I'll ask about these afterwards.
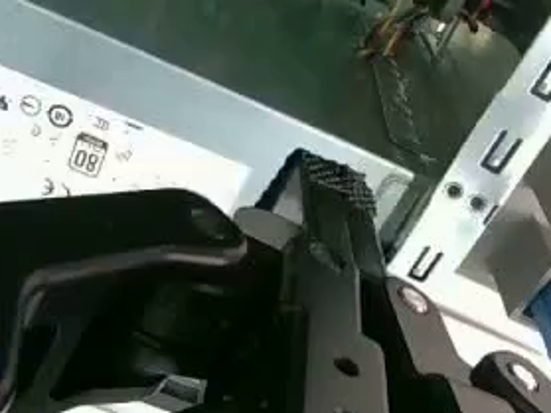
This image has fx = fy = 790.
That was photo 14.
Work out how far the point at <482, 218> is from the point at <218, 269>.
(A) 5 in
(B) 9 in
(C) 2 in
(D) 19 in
(A)
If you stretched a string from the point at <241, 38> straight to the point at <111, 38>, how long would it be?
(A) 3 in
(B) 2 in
(B)
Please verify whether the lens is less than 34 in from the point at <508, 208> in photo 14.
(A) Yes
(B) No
(A)
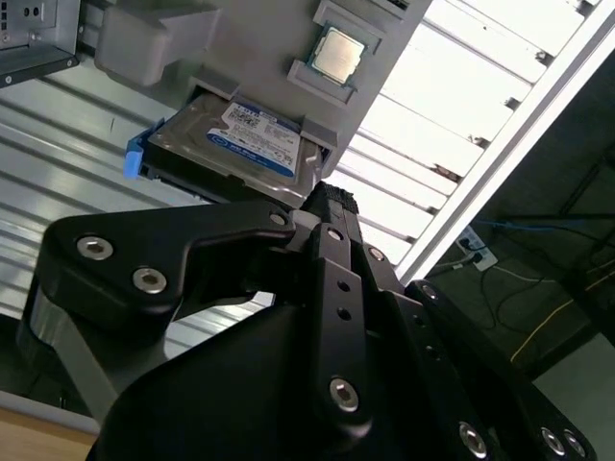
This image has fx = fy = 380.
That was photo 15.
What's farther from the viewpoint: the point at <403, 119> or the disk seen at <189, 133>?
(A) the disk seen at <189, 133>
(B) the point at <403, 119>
(B)
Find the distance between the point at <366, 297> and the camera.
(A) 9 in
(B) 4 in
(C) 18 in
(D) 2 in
(B)
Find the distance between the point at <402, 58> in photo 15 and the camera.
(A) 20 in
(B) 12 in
(B)
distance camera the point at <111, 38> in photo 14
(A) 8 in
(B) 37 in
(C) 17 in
(A)
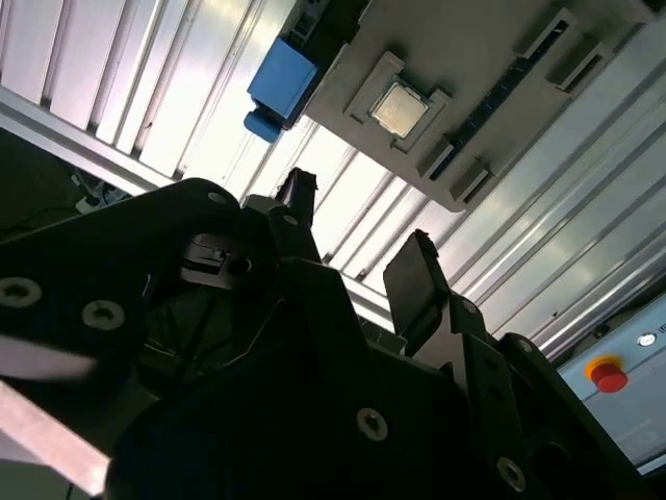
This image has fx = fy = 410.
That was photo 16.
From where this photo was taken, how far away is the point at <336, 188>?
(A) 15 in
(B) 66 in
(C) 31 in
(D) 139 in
(A)
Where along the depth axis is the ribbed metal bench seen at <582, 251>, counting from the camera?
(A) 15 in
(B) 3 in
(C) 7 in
(A)
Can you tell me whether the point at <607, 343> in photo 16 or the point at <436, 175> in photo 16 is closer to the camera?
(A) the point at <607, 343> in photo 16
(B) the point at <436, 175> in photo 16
(B)
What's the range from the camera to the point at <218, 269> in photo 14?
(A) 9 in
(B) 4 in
(B)
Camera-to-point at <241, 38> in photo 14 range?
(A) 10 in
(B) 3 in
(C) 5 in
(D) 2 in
(A)
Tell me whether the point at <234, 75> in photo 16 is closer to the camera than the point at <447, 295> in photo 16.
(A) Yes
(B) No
(B)
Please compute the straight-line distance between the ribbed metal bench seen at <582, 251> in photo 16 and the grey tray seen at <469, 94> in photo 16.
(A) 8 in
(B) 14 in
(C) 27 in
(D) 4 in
(A)
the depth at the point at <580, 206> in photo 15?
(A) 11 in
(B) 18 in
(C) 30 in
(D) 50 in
(D)
